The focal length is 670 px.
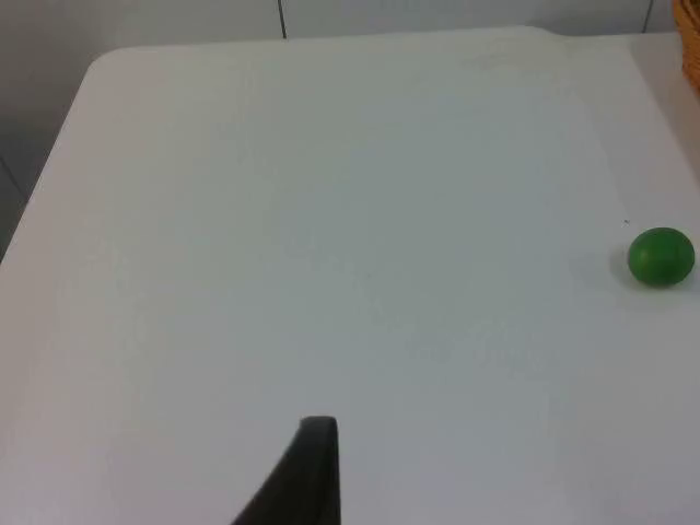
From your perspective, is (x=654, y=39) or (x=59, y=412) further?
(x=654, y=39)

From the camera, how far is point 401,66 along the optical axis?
710 mm

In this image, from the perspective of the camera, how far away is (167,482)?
41.8 cm

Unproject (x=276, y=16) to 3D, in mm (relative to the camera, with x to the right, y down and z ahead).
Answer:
(-85, -280, 734)

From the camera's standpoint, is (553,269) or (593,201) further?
(593,201)

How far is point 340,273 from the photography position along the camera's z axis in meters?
0.53

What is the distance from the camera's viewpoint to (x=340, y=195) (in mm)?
585

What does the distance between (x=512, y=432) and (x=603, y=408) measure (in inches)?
2.45

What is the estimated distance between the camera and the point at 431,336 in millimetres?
481

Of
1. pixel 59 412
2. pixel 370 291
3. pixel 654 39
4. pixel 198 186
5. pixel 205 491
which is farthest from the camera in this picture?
pixel 654 39

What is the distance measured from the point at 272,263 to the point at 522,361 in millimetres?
207

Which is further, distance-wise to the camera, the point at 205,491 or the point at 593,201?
the point at 593,201

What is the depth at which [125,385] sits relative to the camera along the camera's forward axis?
46.7 cm

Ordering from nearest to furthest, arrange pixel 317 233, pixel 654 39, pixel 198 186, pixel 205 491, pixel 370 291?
1. pixel 205 491
2. pixel 370 291
3. pixel 317 233
4. pixel 198 186
5. pixel 654 39

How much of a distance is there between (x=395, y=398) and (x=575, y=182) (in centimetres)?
26.4

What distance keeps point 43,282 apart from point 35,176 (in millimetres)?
435

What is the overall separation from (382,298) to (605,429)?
178 millimetres

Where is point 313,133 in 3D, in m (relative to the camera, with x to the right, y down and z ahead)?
(-0.039, -0.135, 0.644)

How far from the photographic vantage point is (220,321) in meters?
0.50

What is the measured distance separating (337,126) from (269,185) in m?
0.10

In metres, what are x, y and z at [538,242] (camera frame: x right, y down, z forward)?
(0.147, -0.026, 0.536)

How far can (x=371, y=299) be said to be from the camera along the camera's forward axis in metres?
0.51

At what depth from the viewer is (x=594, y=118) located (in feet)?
2.08
